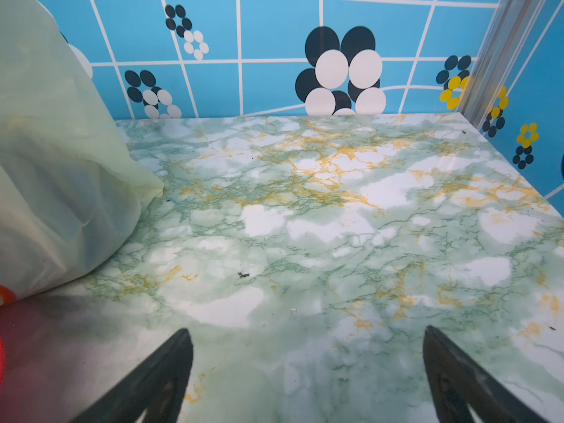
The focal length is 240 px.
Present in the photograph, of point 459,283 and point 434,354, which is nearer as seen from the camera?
point 434,354

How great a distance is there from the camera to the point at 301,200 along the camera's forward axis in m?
0.259

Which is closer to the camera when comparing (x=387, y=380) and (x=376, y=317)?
(x=387, y=380)

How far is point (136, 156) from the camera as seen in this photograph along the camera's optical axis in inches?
13.68

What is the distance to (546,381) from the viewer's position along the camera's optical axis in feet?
0.432

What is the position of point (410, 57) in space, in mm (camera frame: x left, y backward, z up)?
(-207, -354, 233)

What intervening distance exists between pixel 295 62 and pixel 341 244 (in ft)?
1.006

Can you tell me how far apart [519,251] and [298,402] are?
22.0 cm

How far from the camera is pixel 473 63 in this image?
1.140 ft

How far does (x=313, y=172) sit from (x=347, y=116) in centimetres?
15.0

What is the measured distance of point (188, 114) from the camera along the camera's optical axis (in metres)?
0.455

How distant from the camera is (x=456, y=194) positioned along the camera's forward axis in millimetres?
241

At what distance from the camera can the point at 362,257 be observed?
203 millimetres

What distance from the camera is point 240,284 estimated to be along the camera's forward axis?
0.660 feet

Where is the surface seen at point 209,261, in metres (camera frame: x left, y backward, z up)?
(0.062, -0.219, -0.042)

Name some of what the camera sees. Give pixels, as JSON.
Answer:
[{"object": "bag", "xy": [22, 164]}]

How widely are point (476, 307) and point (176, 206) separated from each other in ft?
0.956
